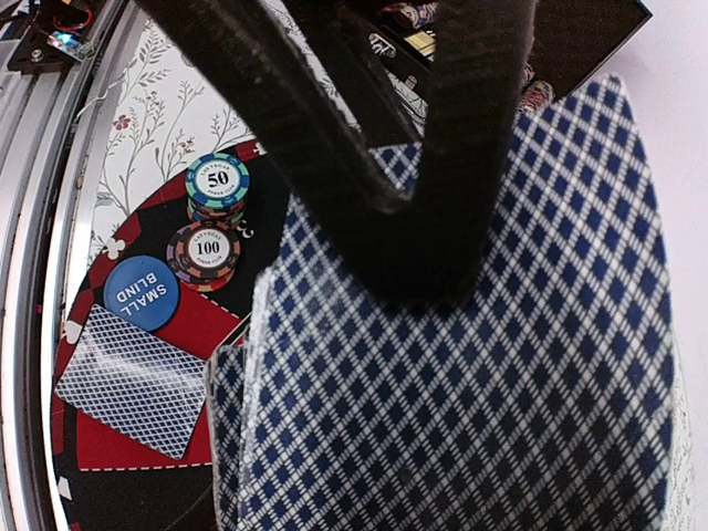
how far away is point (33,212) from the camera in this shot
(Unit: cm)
About 19.2 cm.
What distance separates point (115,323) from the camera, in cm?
Approximately 18.7 cm.
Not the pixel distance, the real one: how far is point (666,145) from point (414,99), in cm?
43.7 cm
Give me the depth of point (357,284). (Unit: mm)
It's about 52 mm away.
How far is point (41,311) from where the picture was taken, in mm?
Approximately 189 mm.
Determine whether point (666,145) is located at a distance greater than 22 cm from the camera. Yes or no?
yes
